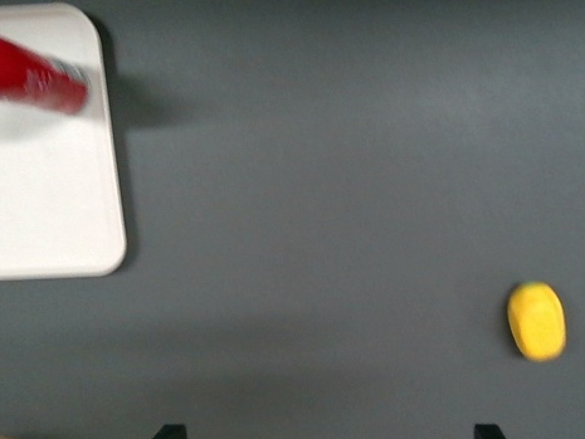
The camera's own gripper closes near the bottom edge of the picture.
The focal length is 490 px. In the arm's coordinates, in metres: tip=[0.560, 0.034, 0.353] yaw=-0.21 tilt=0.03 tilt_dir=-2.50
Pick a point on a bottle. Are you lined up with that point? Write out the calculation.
Bottle: at (14, 71)
Spot straight below the gripper: (355, 264)
Error right in the image ≈ -0.266 m
Error up in the image ≈ 0.179 m
Image right, in the arm's axes = (cos(yaw), sin(yaw)) = (cos(-0.21), sin(-0.21)) = (0.978, -0.208)
Image up, in the arm's axes = (-sin(yaw), cos(yaw)) = (0.208, 0.978)
Move = error right × image right + error up × image up = -0.266 × (0.978, -0.208) + 0.179 × (0.208, 0.978) = (-0.223, 0.230) m
Goal = tip + move = (0.560, 0.034) + (-0.223, 0.230) = (0.337, 0.264) m
Distance to move = √((-0.223)² + 0.230²) = 0.320 m
Lined up (within 0.02 m)? 0.320 ≥ 0.02, so no
